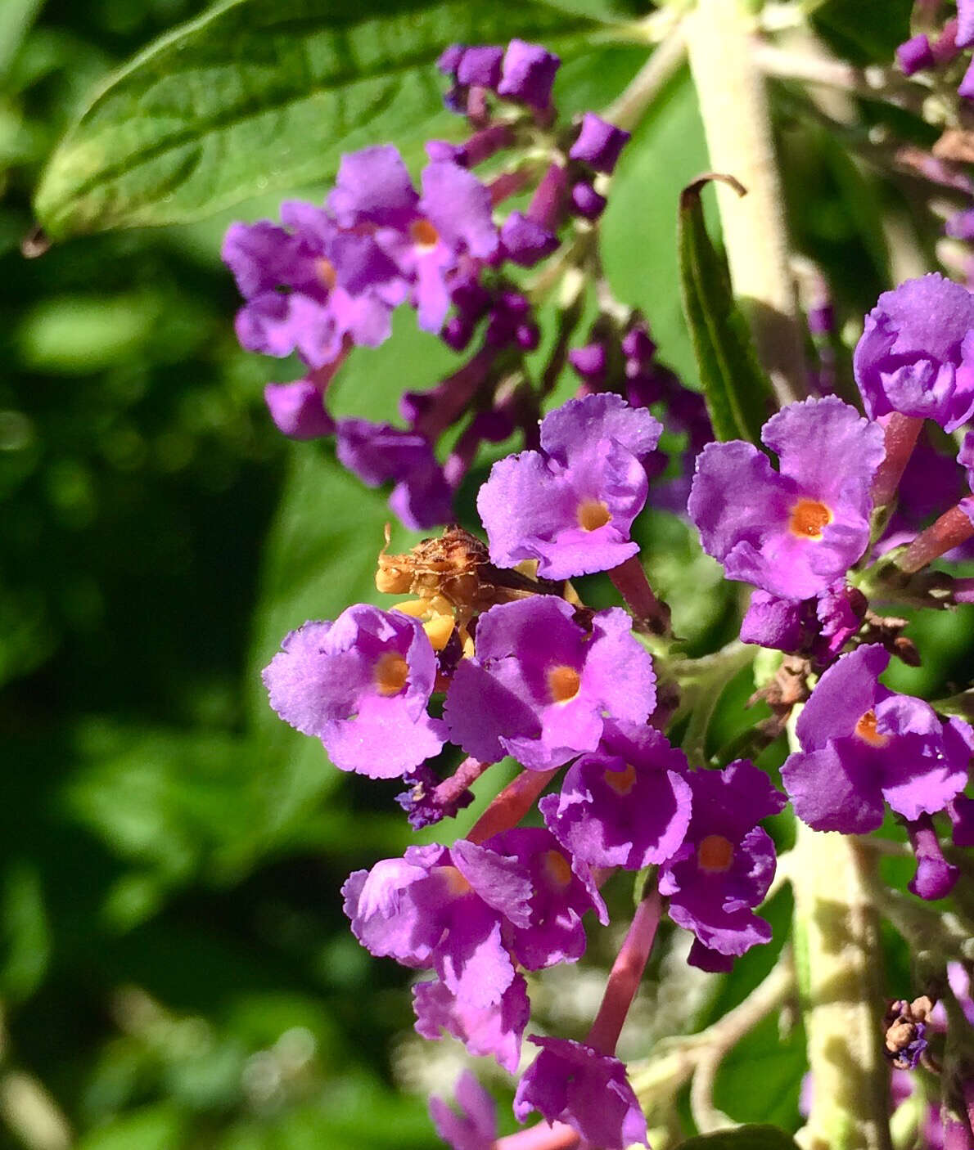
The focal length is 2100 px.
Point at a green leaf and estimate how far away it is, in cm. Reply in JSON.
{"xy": [718, 328], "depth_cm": 10.6}
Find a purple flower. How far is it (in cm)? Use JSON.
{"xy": [547, 682], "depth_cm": 9.6}
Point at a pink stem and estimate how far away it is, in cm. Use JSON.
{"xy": [625, 975], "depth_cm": 10.6}
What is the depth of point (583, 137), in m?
0.122
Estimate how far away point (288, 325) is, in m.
0.128
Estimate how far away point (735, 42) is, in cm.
12.7
